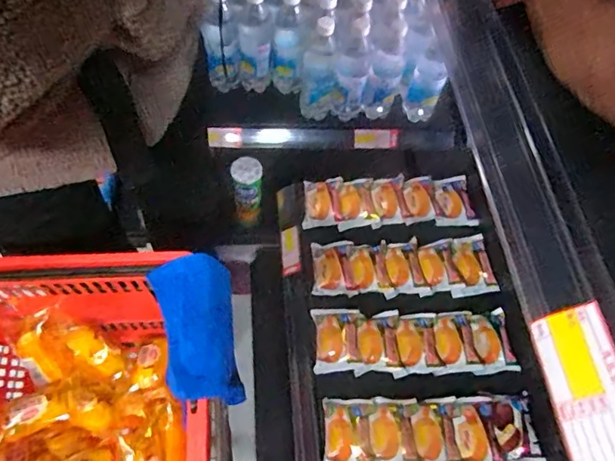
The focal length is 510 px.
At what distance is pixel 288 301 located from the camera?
2.868 ft

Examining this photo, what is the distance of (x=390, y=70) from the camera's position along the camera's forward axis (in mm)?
926

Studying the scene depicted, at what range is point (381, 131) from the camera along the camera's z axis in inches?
41.09

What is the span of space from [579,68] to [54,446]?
692mm

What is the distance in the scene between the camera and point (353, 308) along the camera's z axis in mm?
834

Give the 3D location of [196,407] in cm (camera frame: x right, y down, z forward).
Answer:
(-10.8, 17.2, 49.6)

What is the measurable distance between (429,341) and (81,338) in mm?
507

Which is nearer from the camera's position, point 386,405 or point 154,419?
point 154,419

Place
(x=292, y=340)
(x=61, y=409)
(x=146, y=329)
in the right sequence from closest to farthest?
(x=61, y=409)
(x=146, y=329)
(x=292, y=340)

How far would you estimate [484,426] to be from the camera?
0.752m

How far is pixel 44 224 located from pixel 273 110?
1.920ft

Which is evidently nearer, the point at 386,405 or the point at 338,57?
the point at 386,405

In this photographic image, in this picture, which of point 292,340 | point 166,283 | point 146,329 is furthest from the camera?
point 292,340

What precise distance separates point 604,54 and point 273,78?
79.1 cm

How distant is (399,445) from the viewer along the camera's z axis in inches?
29.07

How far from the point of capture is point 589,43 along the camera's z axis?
322mm

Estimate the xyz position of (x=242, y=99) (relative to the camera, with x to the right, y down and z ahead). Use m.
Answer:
(-0.136, -0.276, 1.074)

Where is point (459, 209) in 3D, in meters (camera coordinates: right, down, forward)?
(0.281, -0.038, 0.939)

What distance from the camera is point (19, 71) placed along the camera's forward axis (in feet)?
0.793

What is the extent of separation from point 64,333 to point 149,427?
160 mm

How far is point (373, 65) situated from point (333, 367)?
53.1 centimetres

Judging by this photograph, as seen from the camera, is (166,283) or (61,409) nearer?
(166,283)

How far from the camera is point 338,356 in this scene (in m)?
0.792
